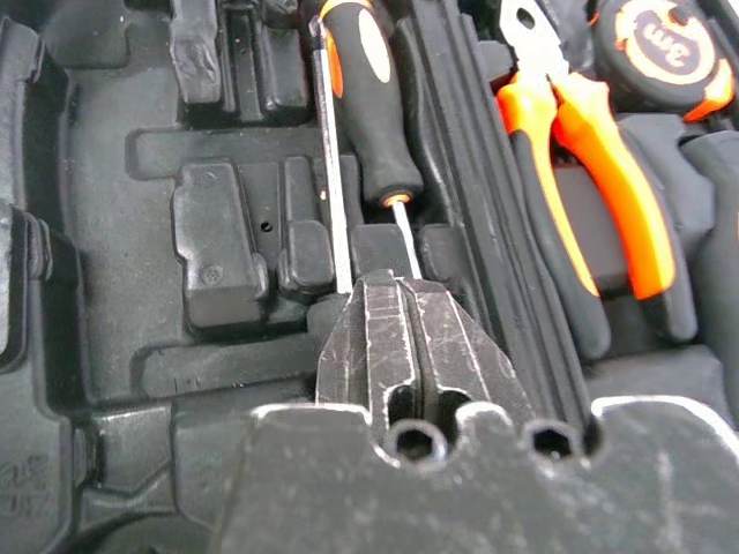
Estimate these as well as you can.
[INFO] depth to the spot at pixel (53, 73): 5.7 inches
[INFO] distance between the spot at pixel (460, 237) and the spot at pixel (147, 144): 4.3 inches
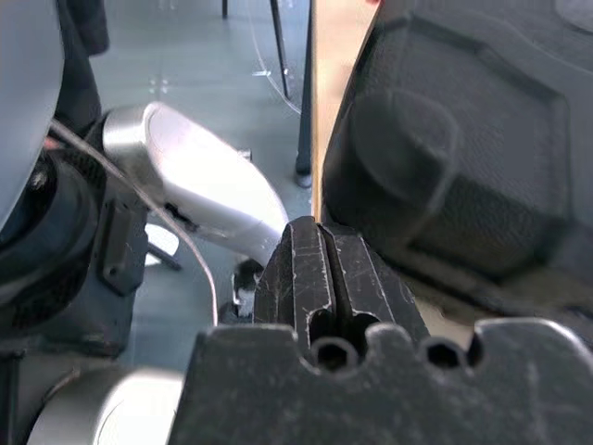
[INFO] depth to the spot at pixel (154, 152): 12.6 inches
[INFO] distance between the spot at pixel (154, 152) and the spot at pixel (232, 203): 4.3 inches
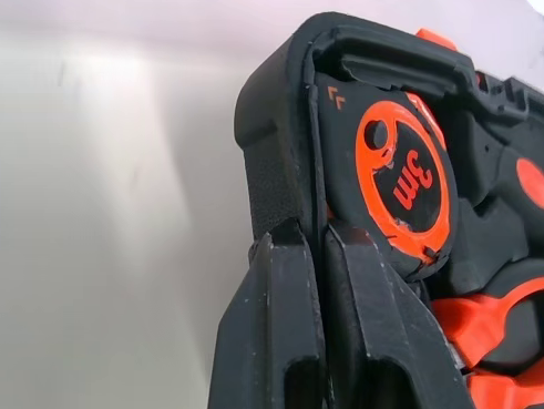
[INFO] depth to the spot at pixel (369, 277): 2.8 inches
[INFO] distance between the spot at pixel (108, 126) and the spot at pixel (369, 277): 4.9 inches
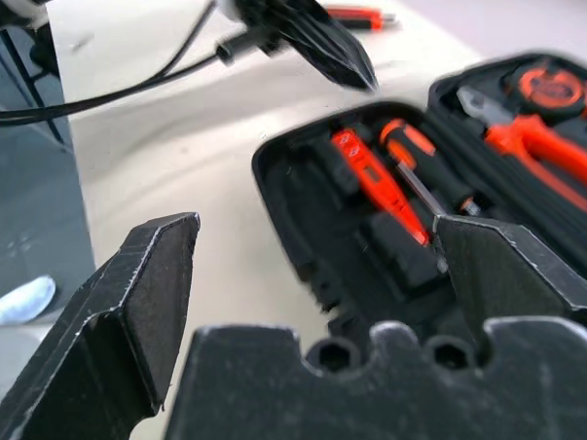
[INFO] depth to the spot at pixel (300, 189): 10.8 inches
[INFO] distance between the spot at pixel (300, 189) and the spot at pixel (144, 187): 4.9 inches
